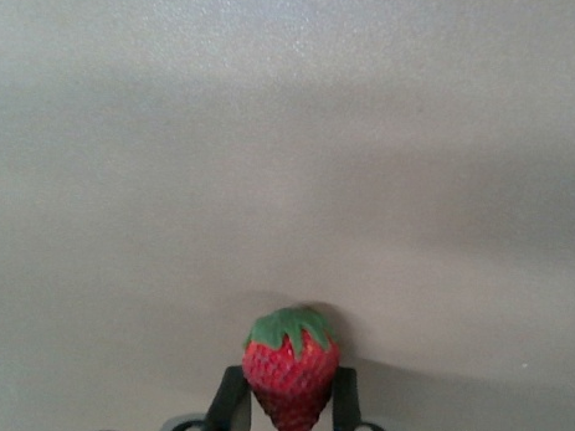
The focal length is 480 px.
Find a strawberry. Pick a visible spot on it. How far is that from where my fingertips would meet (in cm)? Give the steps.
Where the fingertips would meet: pixel (293, 396), depth ≈ 16.4 cm
Strawberry: pixel (289, 363), depth ≈ 14.0 cm
Ahead = object depth − fingertip depth = 14.0 − 16.4 = -2.4 cm
Right of the fingertips ≈ 0.1 cm
Down from the fingertips ≈ -1.8 cm
Straight-line distance = √(ahead² + right² + down²) = √((-2.4)² + 0.1² + (-1.8)²) = 3.0 cm
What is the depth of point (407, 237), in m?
0.149
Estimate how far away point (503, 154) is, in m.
0.136
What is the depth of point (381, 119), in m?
0.141
